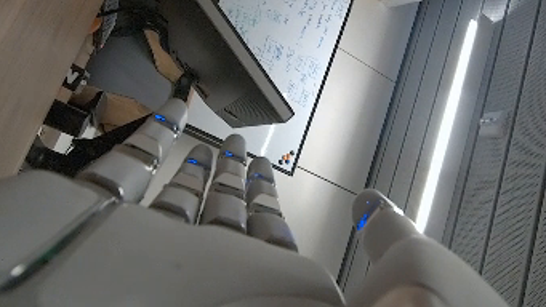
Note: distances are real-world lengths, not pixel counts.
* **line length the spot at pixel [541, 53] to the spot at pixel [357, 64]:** 46.6 in
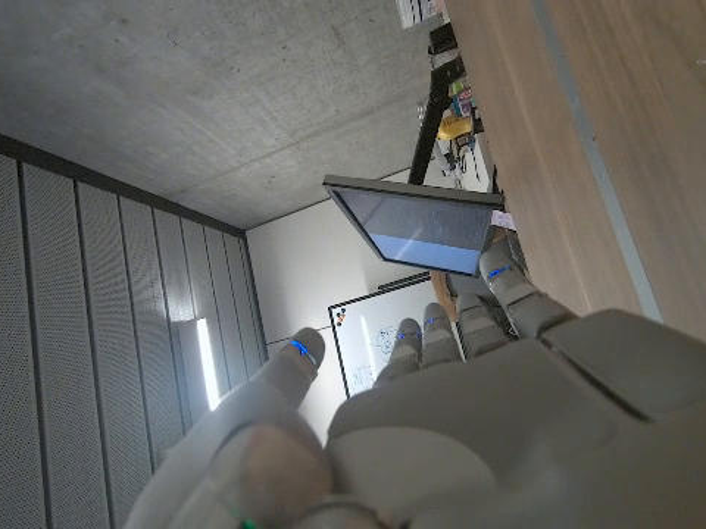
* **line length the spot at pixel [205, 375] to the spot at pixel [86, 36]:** 54.4 in
